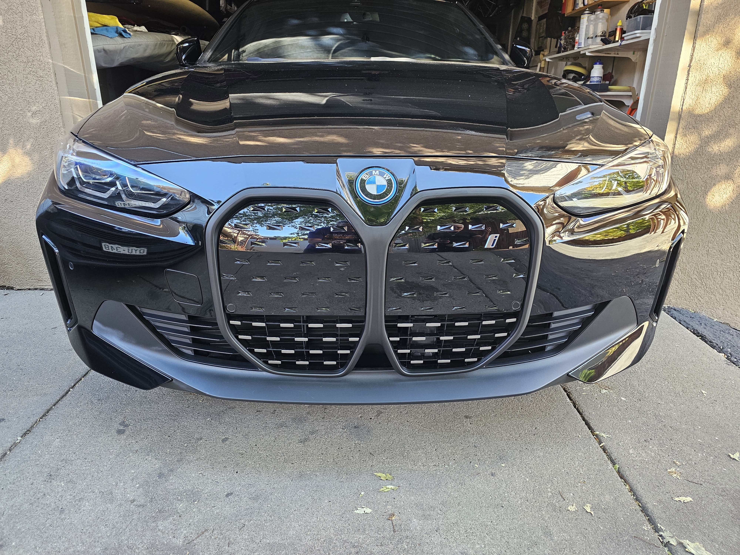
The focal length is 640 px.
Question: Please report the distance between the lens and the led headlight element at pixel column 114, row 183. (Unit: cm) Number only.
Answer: 162.0

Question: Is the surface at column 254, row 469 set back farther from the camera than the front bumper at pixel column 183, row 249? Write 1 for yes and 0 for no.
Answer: 1

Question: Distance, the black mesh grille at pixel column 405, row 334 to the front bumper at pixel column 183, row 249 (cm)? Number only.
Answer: 60.1

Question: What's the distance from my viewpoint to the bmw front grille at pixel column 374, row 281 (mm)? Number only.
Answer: 1567

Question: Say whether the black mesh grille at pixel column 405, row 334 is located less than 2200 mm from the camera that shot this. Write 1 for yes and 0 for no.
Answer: 1

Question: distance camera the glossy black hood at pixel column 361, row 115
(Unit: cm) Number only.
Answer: 174.0

